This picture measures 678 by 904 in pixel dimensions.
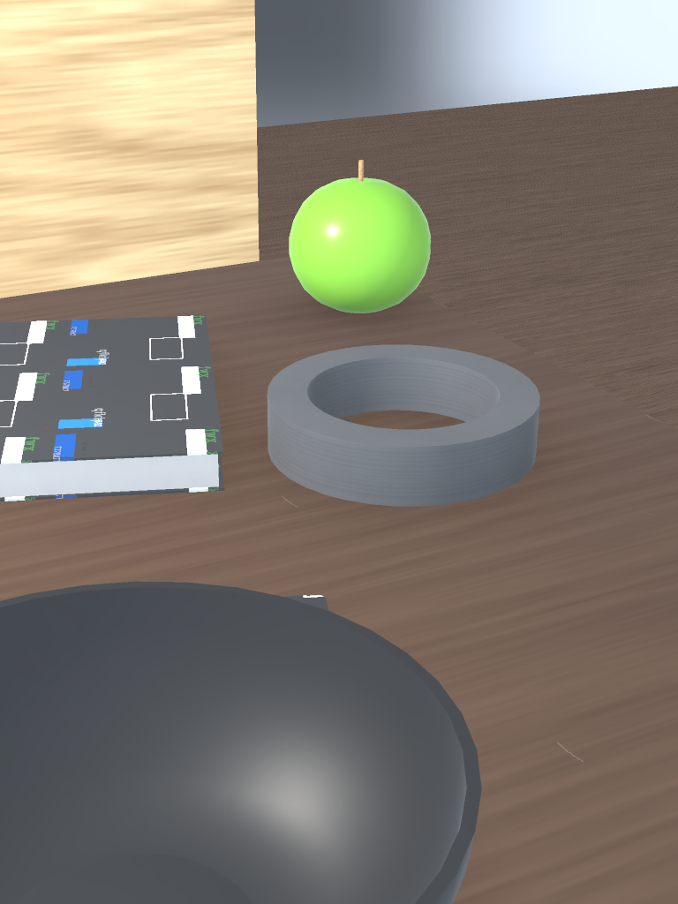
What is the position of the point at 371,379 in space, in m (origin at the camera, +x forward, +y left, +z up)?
(0.590, -0.014, 0.031)

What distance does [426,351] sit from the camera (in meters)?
0.594

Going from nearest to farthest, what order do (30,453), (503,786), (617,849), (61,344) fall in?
(617,849) < (503,786) < (30,453) < (61,344)

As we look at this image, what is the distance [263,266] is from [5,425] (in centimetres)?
27.8

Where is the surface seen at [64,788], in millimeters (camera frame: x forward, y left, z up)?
(347, 68, -83)

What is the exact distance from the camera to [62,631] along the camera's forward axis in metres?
0.354

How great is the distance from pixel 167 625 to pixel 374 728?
0.062 metres

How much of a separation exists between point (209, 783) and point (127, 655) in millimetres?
39

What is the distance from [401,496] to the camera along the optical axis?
513 millimetres

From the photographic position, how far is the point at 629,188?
4452 mm

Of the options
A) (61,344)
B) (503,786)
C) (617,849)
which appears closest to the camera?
(617,849)

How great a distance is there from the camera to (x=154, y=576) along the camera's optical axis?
1.530 feet

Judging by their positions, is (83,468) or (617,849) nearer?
(617,849)

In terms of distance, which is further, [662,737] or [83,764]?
[662,737]

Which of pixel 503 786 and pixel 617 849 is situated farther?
pixel 503 786

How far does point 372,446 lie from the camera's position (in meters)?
0.506

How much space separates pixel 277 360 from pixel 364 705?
333 mm

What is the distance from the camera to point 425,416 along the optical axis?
0.592 metres

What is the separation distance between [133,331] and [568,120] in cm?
505.7

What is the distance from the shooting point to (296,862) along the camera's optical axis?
12.95 inches

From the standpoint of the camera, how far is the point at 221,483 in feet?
1.735

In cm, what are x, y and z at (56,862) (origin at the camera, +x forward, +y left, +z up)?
(33.2, 6.7, -9.7)
